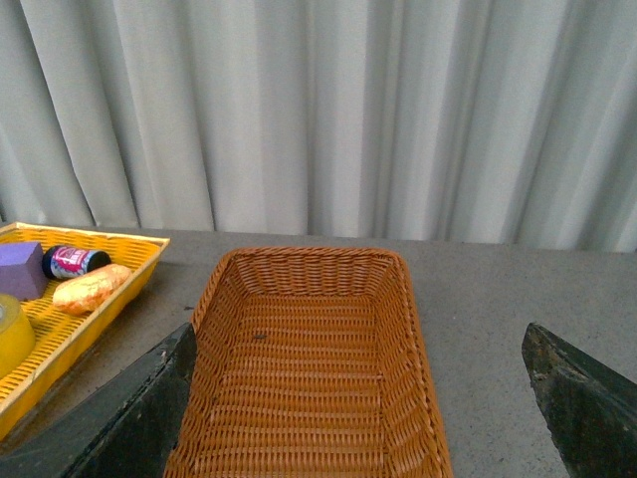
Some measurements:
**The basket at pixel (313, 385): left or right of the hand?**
left

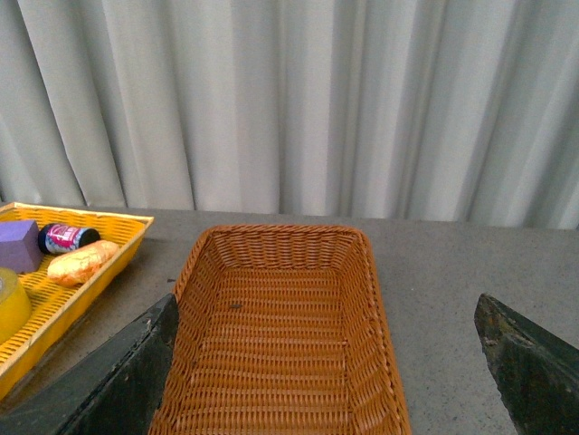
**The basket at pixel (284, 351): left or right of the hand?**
left

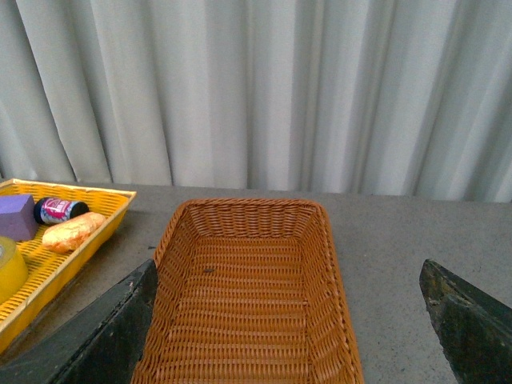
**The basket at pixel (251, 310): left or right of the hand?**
left

